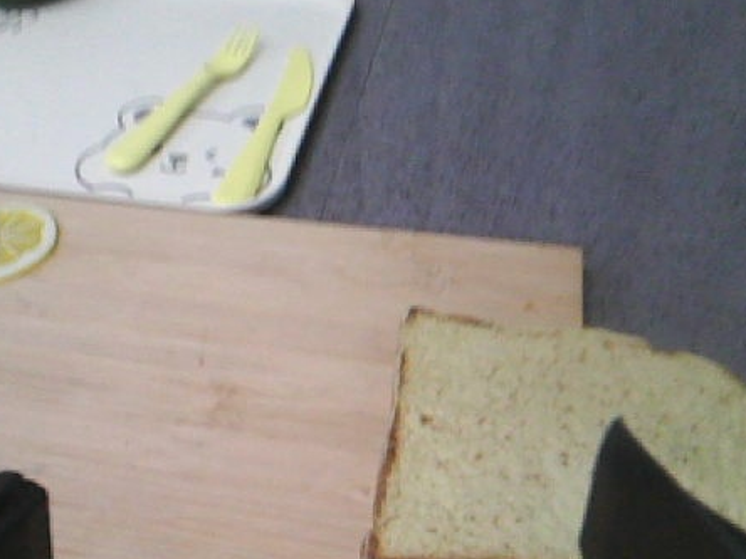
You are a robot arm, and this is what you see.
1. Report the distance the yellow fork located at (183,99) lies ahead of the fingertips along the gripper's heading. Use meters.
0.407 m.
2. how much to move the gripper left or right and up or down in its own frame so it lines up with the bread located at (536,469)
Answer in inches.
Right: 3.2 in, down: 3.5 in.
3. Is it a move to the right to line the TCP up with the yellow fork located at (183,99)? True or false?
False.
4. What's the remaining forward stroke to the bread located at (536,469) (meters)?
0.158 m.
